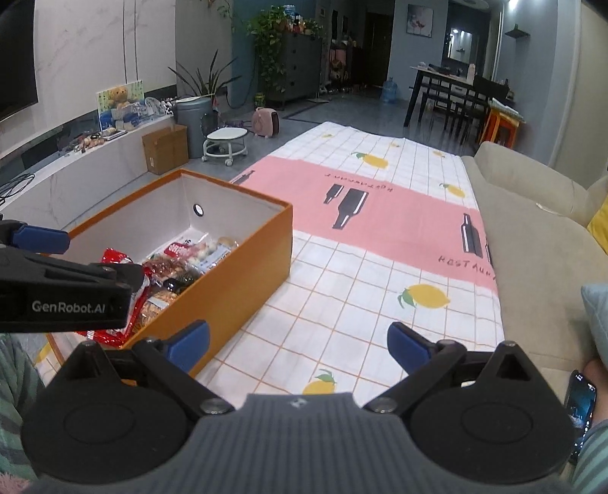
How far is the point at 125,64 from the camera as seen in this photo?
1.254 meters

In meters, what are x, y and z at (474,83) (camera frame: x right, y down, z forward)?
(1.824, -1.802, 2.140)

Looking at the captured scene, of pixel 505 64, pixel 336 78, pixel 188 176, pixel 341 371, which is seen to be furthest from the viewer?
pixel 336 78

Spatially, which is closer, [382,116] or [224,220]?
[224,220]

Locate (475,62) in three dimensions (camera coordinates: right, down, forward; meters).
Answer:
(2.904, -3.201, 3.186)

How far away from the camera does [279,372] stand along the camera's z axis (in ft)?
0.945

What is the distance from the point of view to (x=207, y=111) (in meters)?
1.590

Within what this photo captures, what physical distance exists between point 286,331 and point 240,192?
186 millimetres

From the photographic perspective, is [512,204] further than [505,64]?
No

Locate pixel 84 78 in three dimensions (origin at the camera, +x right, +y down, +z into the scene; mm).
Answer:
(-1239, -1031, 1040)

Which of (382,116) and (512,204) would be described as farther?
(382,116)

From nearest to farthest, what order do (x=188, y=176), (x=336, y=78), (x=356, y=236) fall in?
1. (x=188, y=176)
2. (x=356, y=236)
3. (x=336, y=78)

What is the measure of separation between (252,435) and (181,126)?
1.879m

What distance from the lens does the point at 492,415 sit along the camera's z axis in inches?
1.77

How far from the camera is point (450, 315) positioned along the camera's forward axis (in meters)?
0.352

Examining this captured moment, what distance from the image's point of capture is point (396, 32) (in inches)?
134.53

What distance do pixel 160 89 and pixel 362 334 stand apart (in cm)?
213.8

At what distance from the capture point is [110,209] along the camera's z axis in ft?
1.032

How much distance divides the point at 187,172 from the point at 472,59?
5.238 metres

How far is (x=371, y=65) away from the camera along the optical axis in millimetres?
4353

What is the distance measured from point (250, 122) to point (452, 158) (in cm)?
199.3

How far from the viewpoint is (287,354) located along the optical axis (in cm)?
30.7

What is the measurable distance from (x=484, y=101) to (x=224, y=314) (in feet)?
11.094
